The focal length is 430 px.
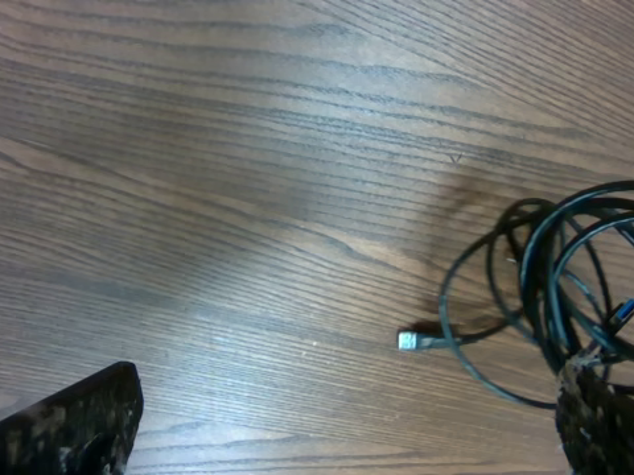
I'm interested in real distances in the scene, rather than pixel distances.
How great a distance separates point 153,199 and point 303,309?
119mm

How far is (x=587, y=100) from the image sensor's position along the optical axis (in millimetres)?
282

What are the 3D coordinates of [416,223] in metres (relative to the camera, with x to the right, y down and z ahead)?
(0.069, -0.010, 0.293)

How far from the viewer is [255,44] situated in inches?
9.81

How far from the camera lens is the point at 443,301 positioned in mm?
312

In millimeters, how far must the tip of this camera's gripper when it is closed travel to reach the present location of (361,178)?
199

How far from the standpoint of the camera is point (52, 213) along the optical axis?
26.2 centimetres

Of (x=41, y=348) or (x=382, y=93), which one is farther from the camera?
(x=41, y=348)

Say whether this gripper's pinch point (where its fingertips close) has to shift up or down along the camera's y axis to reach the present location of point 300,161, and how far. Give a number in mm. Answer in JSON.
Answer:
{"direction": "up", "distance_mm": 81}

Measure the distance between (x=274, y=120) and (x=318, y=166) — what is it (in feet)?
0.13

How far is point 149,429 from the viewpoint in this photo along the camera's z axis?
0.31m

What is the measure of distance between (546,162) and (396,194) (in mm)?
112

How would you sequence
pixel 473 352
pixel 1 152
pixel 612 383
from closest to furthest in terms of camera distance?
pixel 1 152
pixel 473 352
pixel 612 383

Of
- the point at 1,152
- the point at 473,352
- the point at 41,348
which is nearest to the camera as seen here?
the point at 1,152

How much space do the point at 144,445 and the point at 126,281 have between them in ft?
0.41

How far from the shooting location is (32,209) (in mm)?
261

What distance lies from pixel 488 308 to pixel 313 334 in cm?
13.5

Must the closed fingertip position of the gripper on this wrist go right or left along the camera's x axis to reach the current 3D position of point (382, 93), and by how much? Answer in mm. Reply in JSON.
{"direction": "right", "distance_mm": 33}

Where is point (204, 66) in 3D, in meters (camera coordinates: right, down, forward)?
(-0.063, -0.097, 0.249)

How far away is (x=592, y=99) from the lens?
28.2 centimetres

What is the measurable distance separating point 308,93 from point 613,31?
21.2 centimetres

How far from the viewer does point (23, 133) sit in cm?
24.9

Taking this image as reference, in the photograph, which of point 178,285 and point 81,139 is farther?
point 178,285

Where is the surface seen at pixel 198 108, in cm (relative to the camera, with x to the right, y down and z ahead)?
(-6.8, -7.5, 25.5)

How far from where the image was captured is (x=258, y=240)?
282mm

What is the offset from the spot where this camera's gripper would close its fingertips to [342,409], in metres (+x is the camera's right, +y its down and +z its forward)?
(0.012, 0.099, 0.234)

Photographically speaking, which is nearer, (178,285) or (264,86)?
(264,86)
